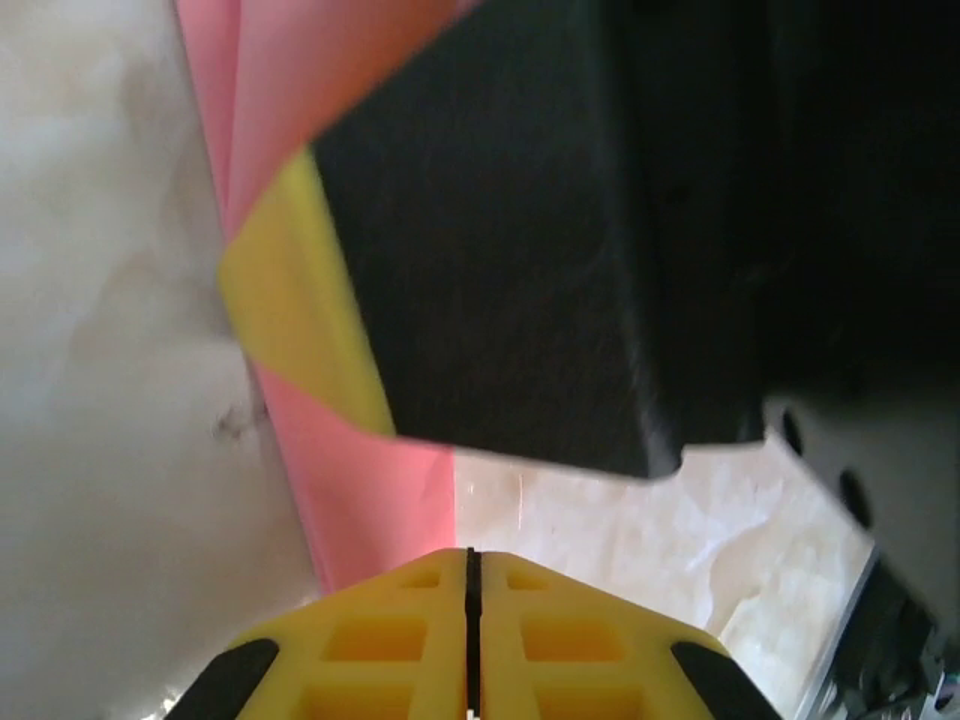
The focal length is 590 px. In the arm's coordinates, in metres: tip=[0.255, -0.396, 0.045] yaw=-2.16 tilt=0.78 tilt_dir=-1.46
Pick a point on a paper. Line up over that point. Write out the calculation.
Paper: at (368, 480)
Where the gripper would land: (401, 545)
Offset right in the picture ~ -0.008 m
Offset up in the picture ~ 0.013 m
Picture right, in the arm's axes = (cos(yaw), sin(yaw)) = (cos(-2.16), sin(-2.16)) = (-0.556, -0.831)
Picture up, in the arm's axes = (-sin(yaw), cos(yaw)) = (0.831, -0.556)
Move = offset right * picture right + offset up * picture up = -0.008 * (-0.556, -0.831) + 0.013 * (0.831, -0.556) = (0.015, -0.001) m
New position = tip + move = (0.255, -0.396) + (0.015, -0.001) = (0.270, -0.397) m
Distance to move = sqrt(0.015**2 + (-0.001)**2) = 0.015 m
Lined up before the move (within 0.02 m)? 0.015 < 0.02, so yes
